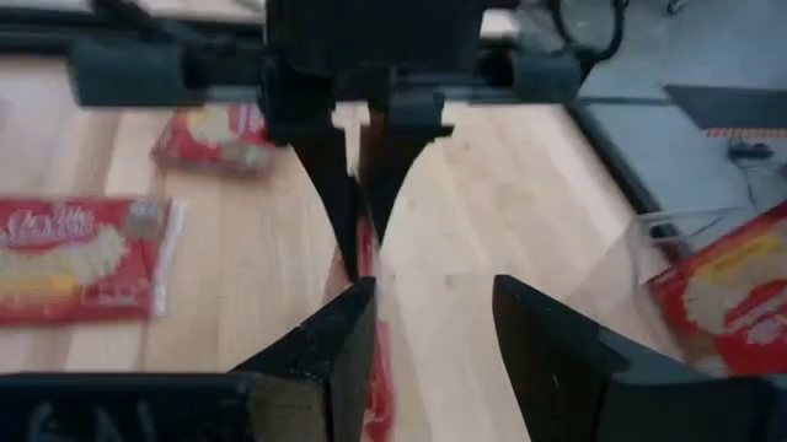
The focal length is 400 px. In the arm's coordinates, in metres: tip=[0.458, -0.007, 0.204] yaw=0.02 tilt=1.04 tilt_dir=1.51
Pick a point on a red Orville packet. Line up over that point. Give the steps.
Red Orville packet: pixel (86, 246)
Spot straight below the gripper: (367, 437)
Offset right in the picture ~ -0.217 m
Offset up in the picture ~ 0.115 m
Picture right, in the arm's axes = (cos(yaw), sin(yaw)) = (cos(0.02), sin(0.02)) = (1.000, 0.020)
Picture up, in the arm's axes = (-sin(yaw), cos(yaw)) = (-0.020, 1.000)
Move = offset right * picture right + offset up * picture up = -0.217 * (1.000, 0.020) + 0.115 * (-0.020, 1.000) = (-0.219, 0.111) m
Goal = tip + move = (0.458, -0.007) + (-0.219, 0.111) = (0.239, 0.104) m
Distance to move = sqrt((-0.219)**2 + 0.111**2) = 0.246 m
Already lined up (within 0.02 m)? 0.246 >= 0.02, so no
